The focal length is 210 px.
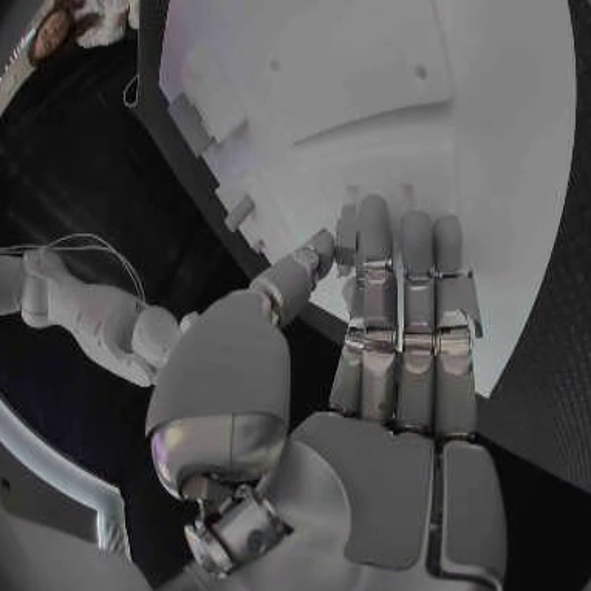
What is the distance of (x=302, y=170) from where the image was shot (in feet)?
0.512

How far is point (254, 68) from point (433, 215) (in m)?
0.138

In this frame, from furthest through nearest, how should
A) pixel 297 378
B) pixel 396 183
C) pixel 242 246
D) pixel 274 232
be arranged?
1. pixel 297 378
2. pixel 242 246
3. pixel 274 232
4. pixel 396 183

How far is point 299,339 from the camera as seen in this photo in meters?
1.034

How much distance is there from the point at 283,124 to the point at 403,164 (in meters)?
0.083

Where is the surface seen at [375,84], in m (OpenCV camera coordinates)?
(0.032, -0.074, 0.071)

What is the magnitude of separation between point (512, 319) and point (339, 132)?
14.9 centimetres

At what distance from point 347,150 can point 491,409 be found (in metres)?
0.295

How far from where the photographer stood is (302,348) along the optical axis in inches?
39.42

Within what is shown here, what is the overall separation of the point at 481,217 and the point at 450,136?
37 millimetres

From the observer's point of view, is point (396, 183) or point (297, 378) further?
point (297, 378)

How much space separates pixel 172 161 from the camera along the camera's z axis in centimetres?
45.8

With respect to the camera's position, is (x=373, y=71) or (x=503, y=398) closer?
(x=373, y=71)

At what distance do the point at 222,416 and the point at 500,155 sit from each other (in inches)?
4.94

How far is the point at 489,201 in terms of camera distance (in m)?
0.070

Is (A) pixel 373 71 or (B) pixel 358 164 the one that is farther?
(B) pixel 358 164

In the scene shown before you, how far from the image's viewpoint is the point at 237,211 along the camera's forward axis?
0.223 m

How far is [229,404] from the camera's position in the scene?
0.052m

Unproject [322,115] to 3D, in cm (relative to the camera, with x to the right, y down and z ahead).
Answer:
(1.3, -8.1, 10.2)

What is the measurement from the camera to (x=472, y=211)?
8.0 cm

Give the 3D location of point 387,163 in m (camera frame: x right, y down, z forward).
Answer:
(0.046, -0.055, 0.095)

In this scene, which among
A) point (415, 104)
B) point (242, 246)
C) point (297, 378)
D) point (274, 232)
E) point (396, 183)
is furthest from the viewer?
point (297, 378)

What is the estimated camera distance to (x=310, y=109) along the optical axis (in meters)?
0.105
